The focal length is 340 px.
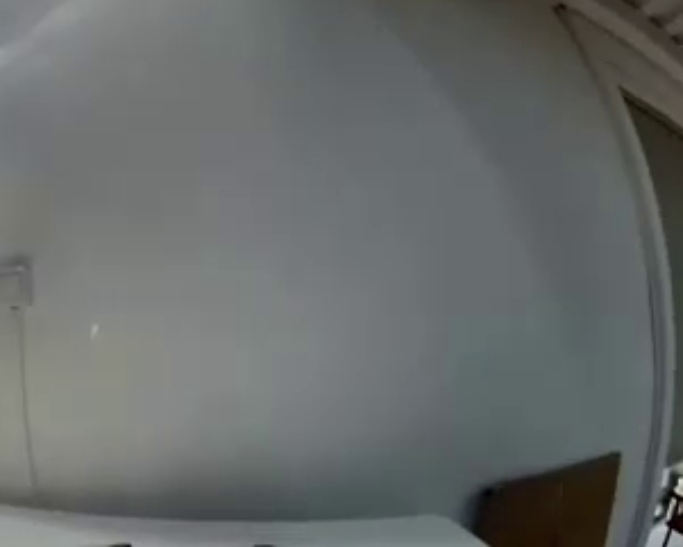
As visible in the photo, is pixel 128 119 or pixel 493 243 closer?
pixel 128 119

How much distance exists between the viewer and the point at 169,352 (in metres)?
0.610

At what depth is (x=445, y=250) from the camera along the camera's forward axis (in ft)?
2.830

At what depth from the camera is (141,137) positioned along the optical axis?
706 millimetres

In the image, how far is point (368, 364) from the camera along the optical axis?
2.407ft

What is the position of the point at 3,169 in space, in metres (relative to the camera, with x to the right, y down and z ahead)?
(-0.757, -0.329, 0.584)

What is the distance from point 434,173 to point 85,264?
83.4 centimetres

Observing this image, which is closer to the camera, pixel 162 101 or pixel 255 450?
pixel 255 450

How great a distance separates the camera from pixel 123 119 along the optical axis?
704 millimetres

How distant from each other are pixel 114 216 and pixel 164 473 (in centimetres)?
57.2

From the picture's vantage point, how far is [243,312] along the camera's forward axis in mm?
679

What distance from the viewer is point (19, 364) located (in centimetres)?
49.8

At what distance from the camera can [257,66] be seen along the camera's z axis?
0.837 m

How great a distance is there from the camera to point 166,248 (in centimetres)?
66.3

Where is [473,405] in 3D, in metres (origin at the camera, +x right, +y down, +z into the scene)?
(0.322, 0.284, 0.801)

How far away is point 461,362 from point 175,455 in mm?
670

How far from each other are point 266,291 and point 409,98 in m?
0.640

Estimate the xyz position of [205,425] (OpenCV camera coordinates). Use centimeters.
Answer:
(-25.7, 29.7, 59.4)

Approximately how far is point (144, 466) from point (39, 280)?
1.585 feet

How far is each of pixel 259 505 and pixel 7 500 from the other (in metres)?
0.610

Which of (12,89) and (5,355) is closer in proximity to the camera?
(5,355)
